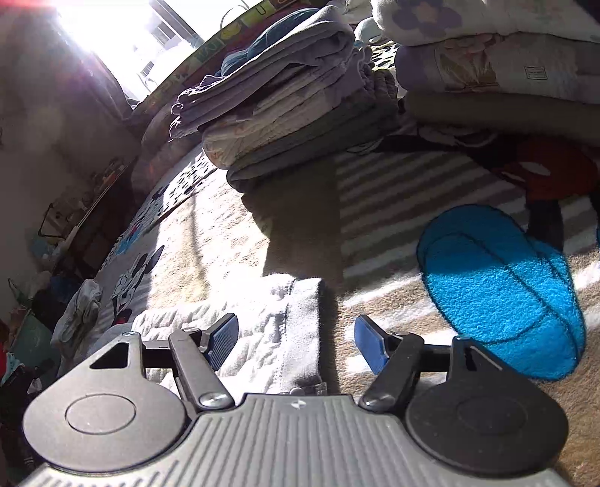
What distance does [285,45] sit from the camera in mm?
221

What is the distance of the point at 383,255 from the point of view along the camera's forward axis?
0.605 ft

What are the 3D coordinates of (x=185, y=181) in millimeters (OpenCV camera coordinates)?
(-333, -215, 777)

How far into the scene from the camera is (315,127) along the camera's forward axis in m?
0.29

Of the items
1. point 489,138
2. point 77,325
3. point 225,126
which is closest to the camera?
point 489,138

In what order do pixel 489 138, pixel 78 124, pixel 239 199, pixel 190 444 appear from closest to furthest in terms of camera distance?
pixel 190 444
pixel 489 138
pixel 239 199
pixel 78 124

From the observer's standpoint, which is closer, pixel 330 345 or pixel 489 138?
pixel 330 345

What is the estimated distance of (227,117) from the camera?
0.32 meters

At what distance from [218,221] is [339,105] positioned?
231mm

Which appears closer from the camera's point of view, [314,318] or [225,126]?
[314,318]

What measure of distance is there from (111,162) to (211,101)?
6.221 ft

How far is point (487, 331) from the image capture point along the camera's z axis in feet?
0.36

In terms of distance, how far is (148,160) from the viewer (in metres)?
1.32

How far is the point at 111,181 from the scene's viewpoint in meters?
1.49

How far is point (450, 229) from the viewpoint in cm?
16.2

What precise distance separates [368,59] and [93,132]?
82.96 inches

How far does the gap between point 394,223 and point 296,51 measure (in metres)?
0.20

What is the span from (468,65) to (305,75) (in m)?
0.17

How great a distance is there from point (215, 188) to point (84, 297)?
1.475ft

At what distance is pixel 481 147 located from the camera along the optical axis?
0.602ft

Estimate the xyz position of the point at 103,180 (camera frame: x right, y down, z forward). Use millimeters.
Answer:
(-1280, -484, 1491)

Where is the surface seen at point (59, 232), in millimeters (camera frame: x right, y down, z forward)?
(-1687, -149, 1454)

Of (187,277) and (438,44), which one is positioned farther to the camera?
(187,277)
